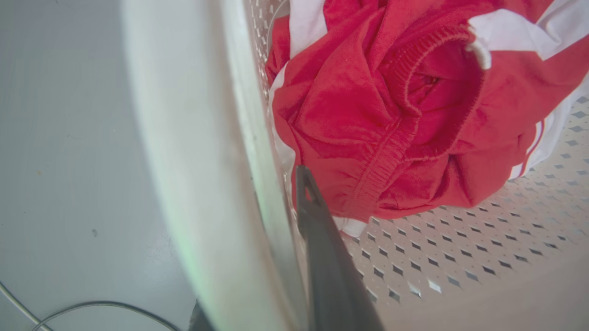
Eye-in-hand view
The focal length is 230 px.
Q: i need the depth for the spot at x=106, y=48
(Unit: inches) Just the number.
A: 14.9
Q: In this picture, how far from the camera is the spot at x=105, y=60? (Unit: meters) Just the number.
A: 0.380
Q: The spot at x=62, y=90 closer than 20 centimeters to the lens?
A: No
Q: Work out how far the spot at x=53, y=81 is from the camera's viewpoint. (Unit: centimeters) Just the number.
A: 37.0
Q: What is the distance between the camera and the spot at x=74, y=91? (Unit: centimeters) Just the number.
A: 37.6
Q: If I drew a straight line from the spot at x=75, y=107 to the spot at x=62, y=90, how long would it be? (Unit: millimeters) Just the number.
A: 37
